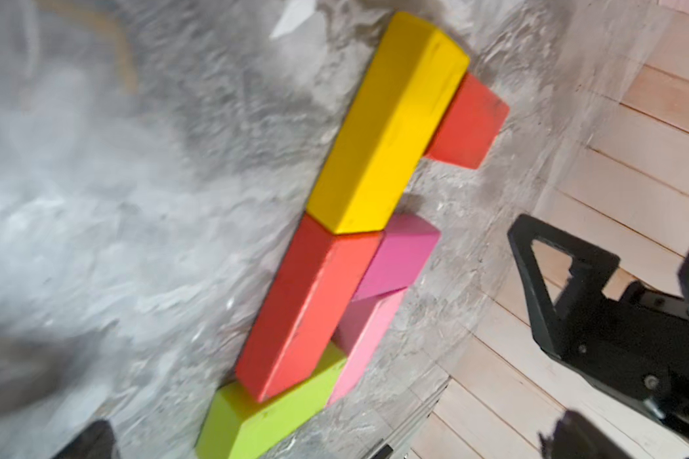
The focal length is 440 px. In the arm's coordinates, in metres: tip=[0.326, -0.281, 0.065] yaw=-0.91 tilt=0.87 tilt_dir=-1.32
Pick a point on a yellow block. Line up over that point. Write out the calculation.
Yellow block: pixel (418, 66)
Where the gripper would land: (204, 295)
Gap right in the image ≈ 0.067 m
Gap up in the image ≈ 0.042 m
Image right, in the arm's axes = (cos(yaw), sin(yaw)) = (cos(-0.91), sin(-0.91)) = (0.614, -0.790)
Image up, in the arm's axes = (-sin(yaw), cos(yaw)) = (0.790, 0.614)
Move = gap right · image right + gap up · image up = 0.067 · (0.614, -0.790) + 0.042 · (0.790, 0.614) = (0.074, -0.027) m
Target = tip + move = (0.326, -0.281) + (0.074, -0.027) = (0.400, -0.308) m
Length of the move = √(0.074² + (-0.027)²) = 0.079 m
Lined up to begin with (within 0.02 m)? 0.079 ≥ 0.02, so no
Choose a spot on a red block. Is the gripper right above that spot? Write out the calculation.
Red block: pixel (327, 260)
Where the gripper would land: (204, 295)
Gap right in the image ≈ 0.033 m
Gap up in the image ≈ -0.004 m
Image right, in the arm's axes = (cos(yaw), sin(yaw)) = (cos(-0.91), sin(-0.91)) = (0.614, -0.790)
Image up, in the arm's axes = (-sin(yaw), cos(yaw)) = (0.790, 0.614)
Move = gap right · image right + gap up · image up = 0.033 · (0.614, -0.790) + (-0.004) · (0.790, 0.614) = (0.017, -0.029) m
Target = tip + move = (0.326, -0.281) + (0.017, -0.029) = (0.343, -0.310) m
Length of the move = √(0.017² + (-0.029)²) = 0.034 m
Lined up (within 0.02 m)? 0.034 ≥ 0.02, so no
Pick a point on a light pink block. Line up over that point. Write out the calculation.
Light pink block: pixel (366, 320)
Where the gripper would land: (204, 295)
Gap right in the image ≈ 0.055 m
Gap up in the image ≈ -0.067 m
Image right, in the arm's axes = (cos(yaw), sin(yaw)) = (cos(-0.91), sin(-0.91)) = (0.614, -0.790)
Image up, in the arm's axes = (-sin(yaw), cos(yaw)) = (0.790, 0.614)
Move = gap right · image right + gap up · image up = 0.055 · (0.614, -0.790) + (-0.067) · (0.790, 0.614) = (-0.019, -0.085) m
Target = tip + move = (0.326, -0.281) + (-0.019, -0.085) = (0.307, -0.366) m
Length of the move = √((-0.019)² + (-0.085)²) = 0.087 m
Lined up to begin with (within 0.02 m)? 0.087 ≥ 0.02, so no
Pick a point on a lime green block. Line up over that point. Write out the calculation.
Lime green block: pixel (243, 429)
Where the gripper would land: (204, 295)
Gap right in the image ≈ -0.007 m (measured parallel to the ground, though from here the point appears right of the landing spot)
Gap up in the image ≈ -0.053 m
Image right, in the arm's axes = (cos(yaw), sin(yaw)) = (cos(-0.91), sin(-0.91)) = (0.614, -0.790)
Image up, in the arm's axes = (-sin(yaw), cos(yaw)) = (0.790, 0.614)
Move = gap right · image right + gap up · image up = -0.007 · (0.614, -0.790) + (-0.053) · (0.790, 0.614) = (-0.046, -0.027) m
Target = tip + move = (0.326, -0.281) + (-0.046, -0.027) = (0.280, -0.308) m
Length of the move = √((-0.046)² + (-0.027)²) = 0.053 m
Lined up to begin with (within 0.02 m)? 0.053 ≥ 0.02, so no
